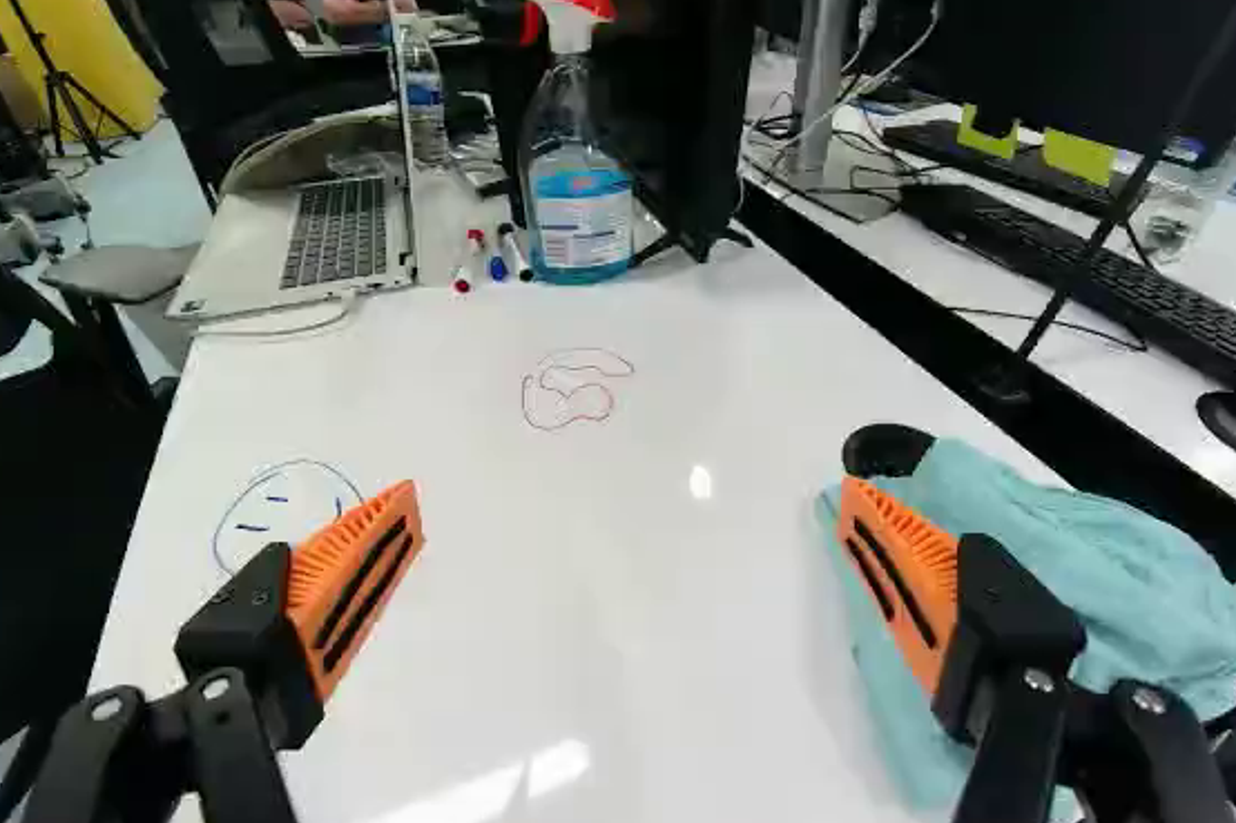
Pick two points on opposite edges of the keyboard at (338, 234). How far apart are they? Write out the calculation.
Actual size ≈ 10.9 cm
Edges: (293, 234), (384, 234)
Size in the image = 384 − 293 = 91 px
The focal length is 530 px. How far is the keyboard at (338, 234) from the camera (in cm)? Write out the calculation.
Distance = focal length × actual size ÷ size in the image = 530 × 10.9 ÷ 91 = 63.5 cm
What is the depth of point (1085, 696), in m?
0.105
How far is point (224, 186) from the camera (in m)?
0.703
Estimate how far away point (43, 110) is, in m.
2.913
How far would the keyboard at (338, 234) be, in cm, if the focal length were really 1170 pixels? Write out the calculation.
Distance = focal length × actual size ÷ size in the image = 1170 × 10.9 ÷ 91 = 140.1 cm
